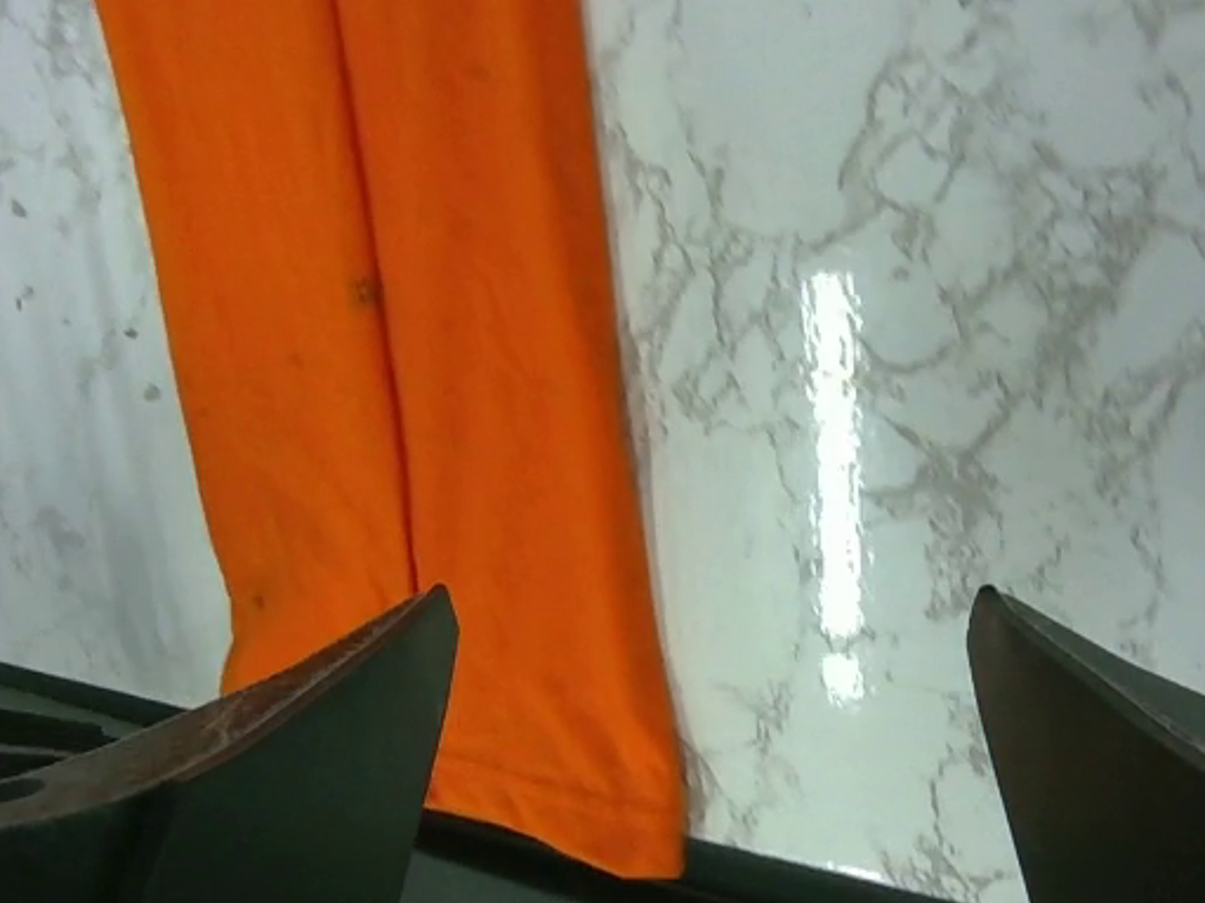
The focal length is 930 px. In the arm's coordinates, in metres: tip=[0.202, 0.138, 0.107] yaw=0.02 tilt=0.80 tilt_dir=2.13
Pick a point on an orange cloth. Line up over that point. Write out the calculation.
Orange cloth: at (354, 93)
Spot straight below the gripper: (891, 498)
Error right in the picture ~ -0.169 m
Error up in the picture ~ 0.113 m
Picture right, in the arm's axes = (cos(yaw), sin(yaw)) = (cos(0.02), sin(0.02)) = (1.000, 0.020)
Picture up, in the arm's axes = (-sin(yaw), cos(yaw)) = (-0.020, 1.000)
Move = error right * picture right + error up * picture up = -0.169 * (1.000, 0.020) + 0.113 * (-0.020, 1.000) = (-0.171, 0.110) m
Goal = tip + move = (0.202, 0.138) + (-0.171, 0.110) = (0.031, 0.248) m
Length of the move = sqrt((-0.171)**2 + 0.110**2) = 0.203 m
Already lined up (within 0.02 m)? 0.203 >= 0.02, so no
